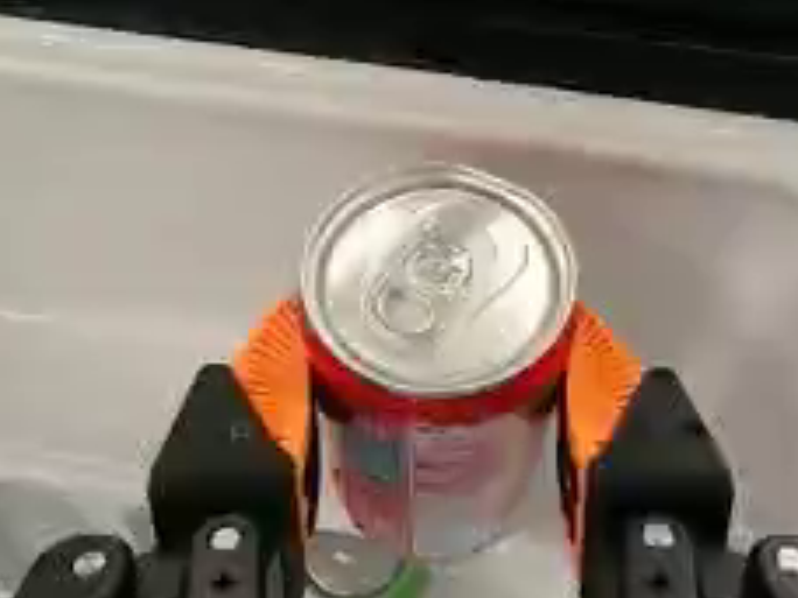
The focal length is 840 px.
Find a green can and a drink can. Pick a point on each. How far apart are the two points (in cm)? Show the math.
Green can: at (365, 589), depth ≈ 33.3 cm
Drink can: at (435, 267), depth ≈ 16.5 cm
Difference in the image plane ≈ 14.7 cm
Depth difference = 33.3 - 16.5 = 16.8 cm
Straight-line distance = √(difference in the image plane² + depth difference²) = √(14.7² + 16.8²) = 22.3 cm
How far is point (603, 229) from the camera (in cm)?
21.6
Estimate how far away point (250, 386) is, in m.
0.156
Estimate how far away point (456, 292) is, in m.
0.163
